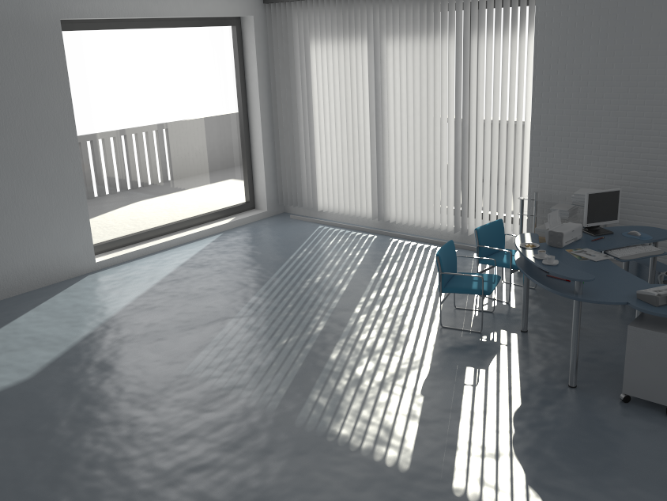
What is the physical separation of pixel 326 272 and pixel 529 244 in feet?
9.48

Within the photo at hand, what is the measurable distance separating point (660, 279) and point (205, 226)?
6235 mm

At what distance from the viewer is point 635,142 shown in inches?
284

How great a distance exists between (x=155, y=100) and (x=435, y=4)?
3825mm

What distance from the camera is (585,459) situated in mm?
4500

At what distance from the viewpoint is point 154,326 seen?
6868 millimetres

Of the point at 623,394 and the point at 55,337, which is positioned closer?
the point at 623,394

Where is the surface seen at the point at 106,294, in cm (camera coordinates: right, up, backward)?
(-254, -49, -779)

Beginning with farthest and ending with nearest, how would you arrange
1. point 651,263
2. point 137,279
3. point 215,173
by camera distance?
point 215,173 > point 137,279 > point 651,263

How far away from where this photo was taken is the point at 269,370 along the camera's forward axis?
5.87 metres

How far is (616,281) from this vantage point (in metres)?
5.39

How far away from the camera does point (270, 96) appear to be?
1046 centimetres

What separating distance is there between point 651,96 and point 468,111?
7.11ft

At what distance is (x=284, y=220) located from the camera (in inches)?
417

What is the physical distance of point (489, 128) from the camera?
839 cm

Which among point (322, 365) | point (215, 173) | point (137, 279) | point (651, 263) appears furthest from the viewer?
point (215, 173)

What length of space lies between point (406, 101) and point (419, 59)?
1.84 ft

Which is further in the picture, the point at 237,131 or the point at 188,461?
the point at 237,131

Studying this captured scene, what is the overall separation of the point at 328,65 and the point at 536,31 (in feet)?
9.92

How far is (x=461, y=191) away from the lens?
30.8ft

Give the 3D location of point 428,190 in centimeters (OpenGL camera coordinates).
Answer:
(123, 78, -907)

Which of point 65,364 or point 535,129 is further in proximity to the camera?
point 535,129

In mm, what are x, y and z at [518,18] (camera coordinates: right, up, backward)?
(2185, 2732, -8275)
